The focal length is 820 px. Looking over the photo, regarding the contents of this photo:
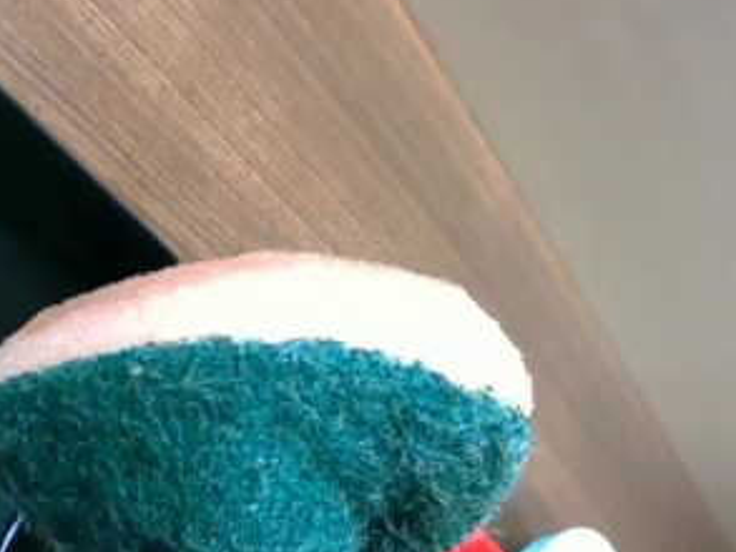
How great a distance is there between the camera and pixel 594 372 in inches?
25.21

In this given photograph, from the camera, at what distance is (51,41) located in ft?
0.908

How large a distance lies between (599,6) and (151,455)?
43.6cm

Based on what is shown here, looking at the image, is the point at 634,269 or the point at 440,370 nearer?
the point at 440,370

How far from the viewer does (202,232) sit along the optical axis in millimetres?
324

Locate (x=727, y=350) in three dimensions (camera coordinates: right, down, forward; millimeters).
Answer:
(269, 58, 653)

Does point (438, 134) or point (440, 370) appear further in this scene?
point (438, 134)

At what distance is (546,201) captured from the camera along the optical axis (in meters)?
0.577

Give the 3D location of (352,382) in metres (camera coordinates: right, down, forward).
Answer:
(-0.002, 0.010, 0.074)

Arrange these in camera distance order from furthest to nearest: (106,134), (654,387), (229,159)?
(654,387), (229,159), (106,134)

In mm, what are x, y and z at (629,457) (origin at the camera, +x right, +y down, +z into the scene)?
(209, 148, 683)

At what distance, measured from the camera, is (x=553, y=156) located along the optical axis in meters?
0.546

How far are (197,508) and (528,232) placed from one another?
52.2 cm

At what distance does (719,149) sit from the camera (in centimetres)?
51.1

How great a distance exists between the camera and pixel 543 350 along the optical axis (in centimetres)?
57.4

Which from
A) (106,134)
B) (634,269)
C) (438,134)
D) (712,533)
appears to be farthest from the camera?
(712,533)

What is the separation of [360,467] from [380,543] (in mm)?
11

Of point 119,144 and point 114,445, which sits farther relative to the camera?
point 119,144

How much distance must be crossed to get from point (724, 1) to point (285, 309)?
0.430 metres

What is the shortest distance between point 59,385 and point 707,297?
1.971 feet

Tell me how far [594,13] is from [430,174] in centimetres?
11.8

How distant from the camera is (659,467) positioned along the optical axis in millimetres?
736

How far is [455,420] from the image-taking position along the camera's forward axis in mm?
77
